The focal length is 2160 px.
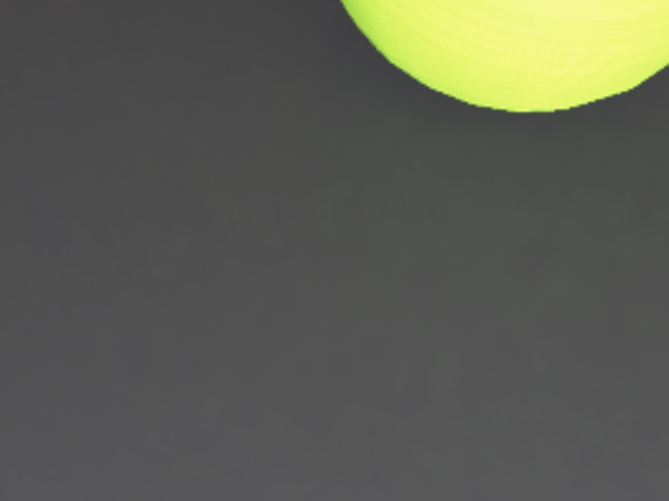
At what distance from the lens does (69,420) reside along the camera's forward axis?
0.361 m

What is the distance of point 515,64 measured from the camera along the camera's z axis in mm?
371

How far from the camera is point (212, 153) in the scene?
15.53 inches

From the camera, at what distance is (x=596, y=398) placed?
38.1cm

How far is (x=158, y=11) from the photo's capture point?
16.13 inches
